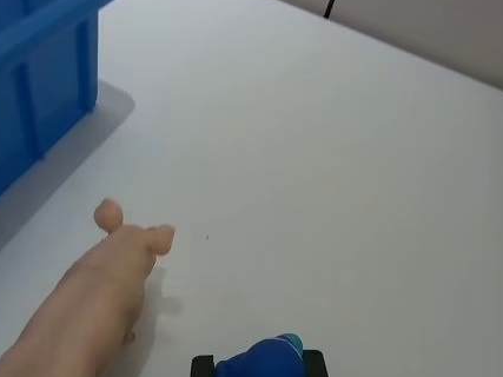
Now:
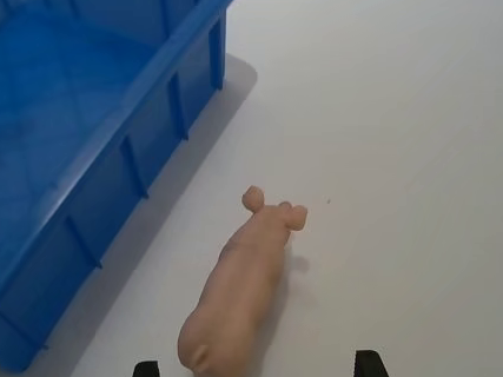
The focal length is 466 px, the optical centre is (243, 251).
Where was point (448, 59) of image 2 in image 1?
[332, 112]
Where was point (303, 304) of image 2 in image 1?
[171, 354]
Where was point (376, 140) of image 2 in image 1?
[261, 179]
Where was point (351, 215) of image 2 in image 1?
[232, 253]
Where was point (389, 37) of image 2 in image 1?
[275, 86]
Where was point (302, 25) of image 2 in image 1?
[187, 65]
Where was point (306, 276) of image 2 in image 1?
[177, 320]
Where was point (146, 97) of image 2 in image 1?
out of view
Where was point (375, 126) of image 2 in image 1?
[260, 165]
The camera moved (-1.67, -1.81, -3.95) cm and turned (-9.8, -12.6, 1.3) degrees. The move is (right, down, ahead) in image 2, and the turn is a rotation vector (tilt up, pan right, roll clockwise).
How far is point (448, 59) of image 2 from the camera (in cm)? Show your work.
In image 1: (332, 112)
Lens distortion: small
Without the rotation = (332, 112) rotated by (9.8, 12.6, -1.3) degrees = (451, 1)
Shift in y = 1 - 59 = -58 px
Pixels from centre = 1 - 251 = -250 px
Depth = (focal length × move down - pixels from centre × move ahead) / shift = (466 × (-1.81) - (-250) × (-3.95)) / (-58) = (-843.46 - 987.5) / (-58) = -1830.96 / (-58) = 31.6 cm
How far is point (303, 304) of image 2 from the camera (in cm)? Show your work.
In image 1: (171, 354)
Lens distortion: small
Without the rotation = (171, 354) rotated by (9.8, 12.6, -1.3) degrees = (276, 272)
Shift in y = 272 - 304 = -32 px
Pixels from centre = 272 - 251 = 21 px
Depth = (focal length × move down - pixels from centre × move ahead) / shift = (466 × (-1.81) - 21 × (-3.95)) / (-32) = (-843.46 - (-82.95)) / (-32) = -760.51 / (-32) = 23.8 cm
